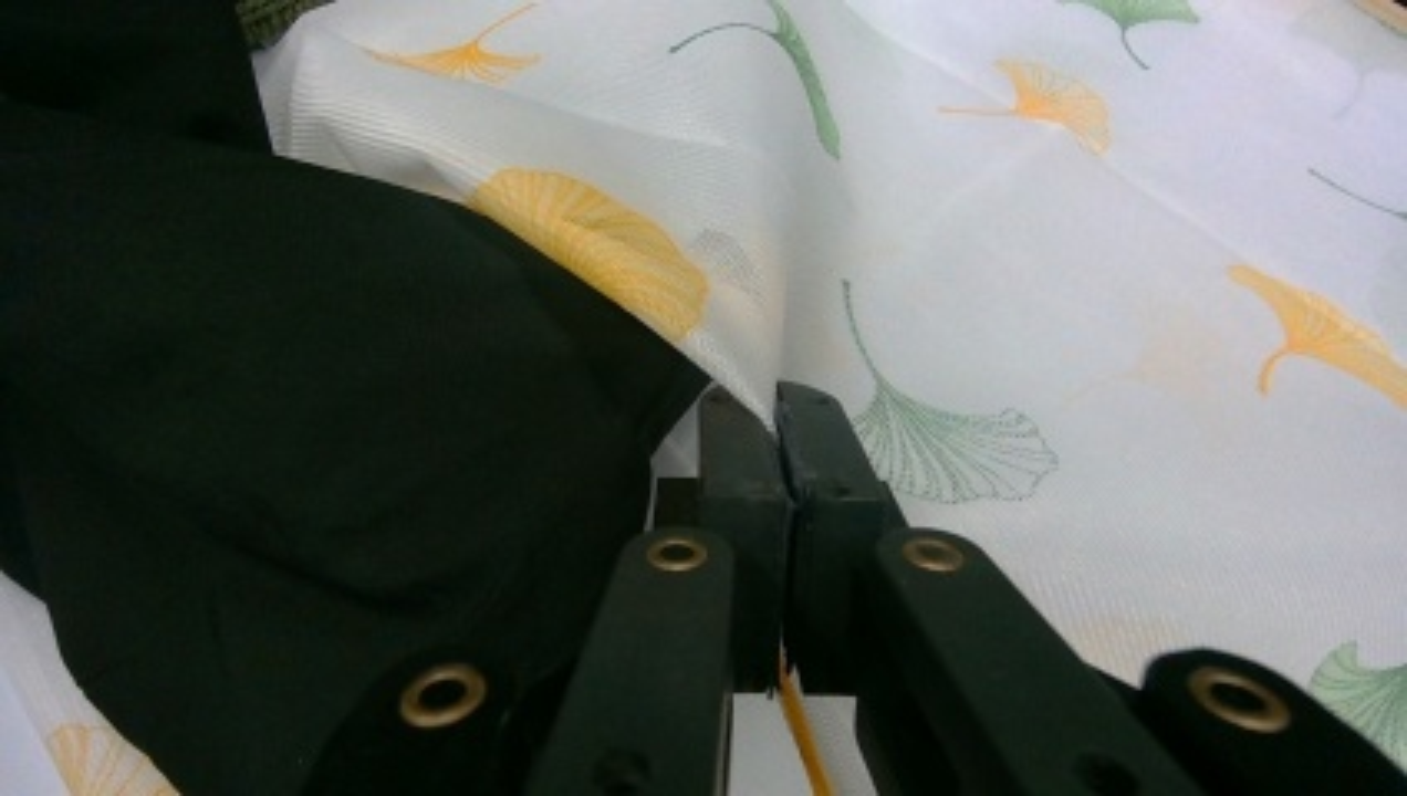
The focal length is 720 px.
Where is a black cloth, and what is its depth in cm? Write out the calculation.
Pixel: (340, 412)
Endpoints: (56, 634), (397, 189)
Size in pixels = √((397 − 56)² + (634 − 189)²) = 561 px
Actual size ≈ 11.1 cm
Depth = focal length × actual size ÷ size in pixels = 720 × 11.1 ÷ 561 = 14.2 cm
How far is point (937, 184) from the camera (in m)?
0.251
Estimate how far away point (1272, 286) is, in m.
0.240
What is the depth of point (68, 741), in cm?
16.2
